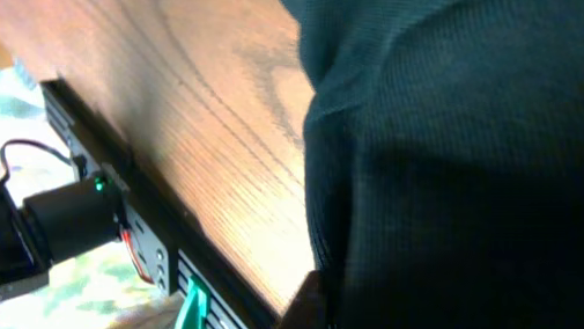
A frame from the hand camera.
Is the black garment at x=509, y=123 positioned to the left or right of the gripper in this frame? right
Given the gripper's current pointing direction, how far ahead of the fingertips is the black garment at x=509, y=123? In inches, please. Around 1.1 in forward.
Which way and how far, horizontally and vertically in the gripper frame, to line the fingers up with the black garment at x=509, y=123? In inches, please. You'd move 1.9 in right and 1.5 in up.
